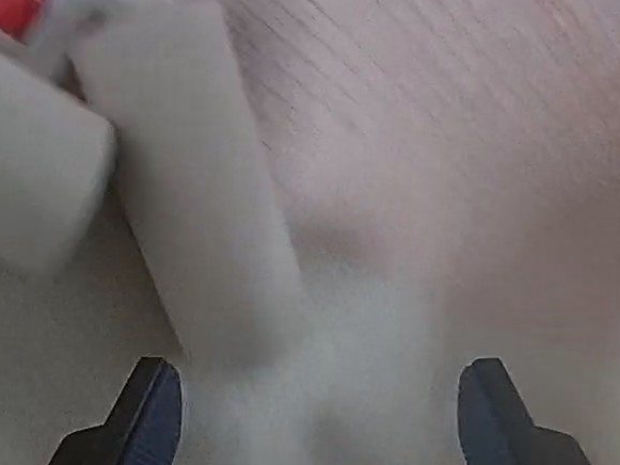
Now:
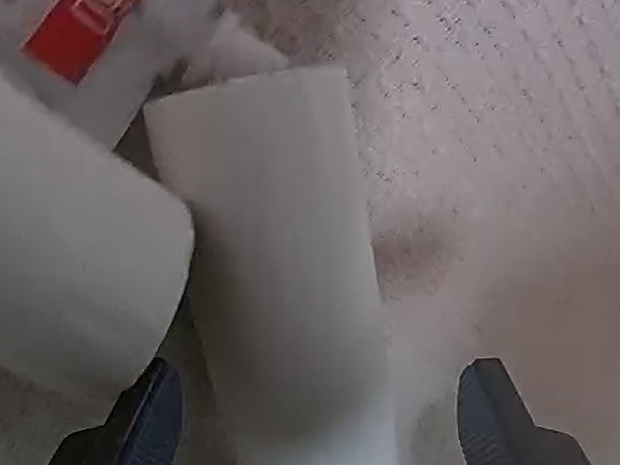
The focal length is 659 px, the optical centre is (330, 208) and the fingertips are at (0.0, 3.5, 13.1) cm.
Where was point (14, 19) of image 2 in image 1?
out of view
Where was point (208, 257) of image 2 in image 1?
[130, 159]
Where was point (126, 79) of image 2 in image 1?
[57, 31]
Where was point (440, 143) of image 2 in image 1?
[324, 65]
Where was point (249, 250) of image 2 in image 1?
[156, 140]
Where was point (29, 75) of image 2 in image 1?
out of view
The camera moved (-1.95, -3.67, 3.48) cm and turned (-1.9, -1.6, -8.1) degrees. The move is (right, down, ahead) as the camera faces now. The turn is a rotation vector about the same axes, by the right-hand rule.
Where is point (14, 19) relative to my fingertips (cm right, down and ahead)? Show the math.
In image 1: out of view, so can't triangulate
Depth ~ 11.4 cm
Right of the camera ~ -6.2 cm
Down from the camera ~ -3.7 cm
Offset = (right, down, depth) - fingertips = (-6.2, -3.7, 11.4) - (0.0, 3.5, 13.1) = (-6.2, -7.2, -1.7) cm
Between the fingers? no
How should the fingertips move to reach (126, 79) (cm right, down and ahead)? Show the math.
In image 1: (57, 31)
Lens distortion: too large to triangulate
Depth ~ 13.1 cm
Right of the camera ~ -4.3 cm
Down from the camera ~ -2.7 cm
Offset = (right, down, depth) - fingertips = (-4.3, -2.7, 13.1) - (0.0, 3.5, 13.1) = (-4.3, -6.2, 0.0) cm
Between the fingers? no
